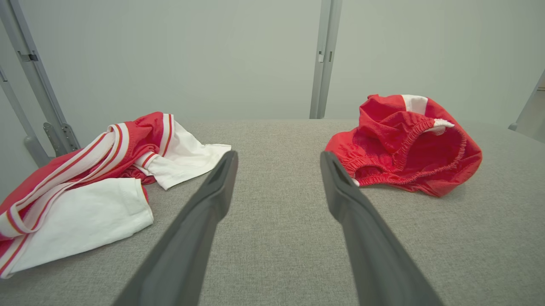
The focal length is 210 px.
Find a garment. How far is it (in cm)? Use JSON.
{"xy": [409, 150], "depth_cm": 30.1}
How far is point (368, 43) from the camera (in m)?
0.75
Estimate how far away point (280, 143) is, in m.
0.40
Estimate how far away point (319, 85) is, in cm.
80.7
